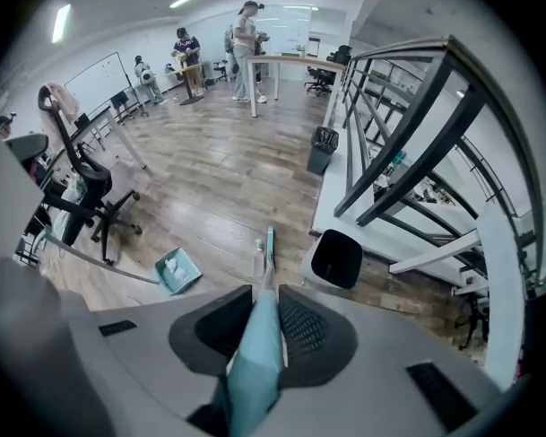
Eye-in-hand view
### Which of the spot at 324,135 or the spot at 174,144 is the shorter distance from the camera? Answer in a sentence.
In the comparison between the spot at 324,135 and the spot at 174,144, the closer to the camera is the spot at 324,135.

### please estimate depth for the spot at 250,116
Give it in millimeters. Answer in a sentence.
The range from the camera to the spot at 250,116 is 1538 millimeters.

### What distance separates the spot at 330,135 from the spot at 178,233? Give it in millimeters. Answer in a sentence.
The distance of the spot at 330,135 from the spot at 178,233 is about 1342 millimeters.

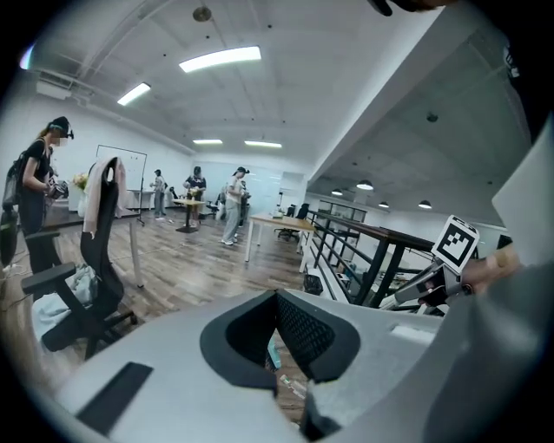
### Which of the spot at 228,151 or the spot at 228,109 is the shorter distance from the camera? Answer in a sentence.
In the comparison between the spot at 228,151 and the spot at 228,109, the closer to the camera is the spot at 228,109.

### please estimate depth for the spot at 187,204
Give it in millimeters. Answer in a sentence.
The range from the camera to the spot at 187,204 is 2532 millimeters.

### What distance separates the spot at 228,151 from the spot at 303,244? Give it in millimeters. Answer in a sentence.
The distance of the spot at 228,151 from the spot at 303,244 is about 4770 millimeters.

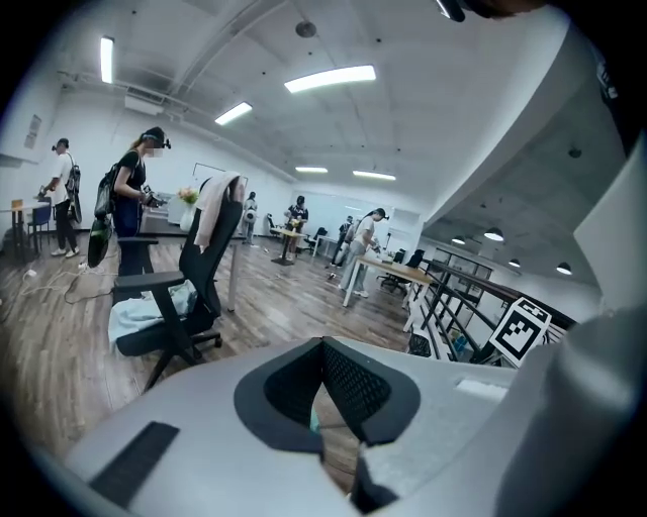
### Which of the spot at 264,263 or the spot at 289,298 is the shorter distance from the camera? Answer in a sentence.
In the comparison between the spot at 264,263 and the spot at 289,298, the closer to the camera is the spot at 289,298.

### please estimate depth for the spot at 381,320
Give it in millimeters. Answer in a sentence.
The range from the camera to the spot at 381,320 is 1984 millimeters.

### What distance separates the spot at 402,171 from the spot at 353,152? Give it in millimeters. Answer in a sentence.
The distance of the spot at 402,171 from the spot at 353,152 is about 1712 millimeters.

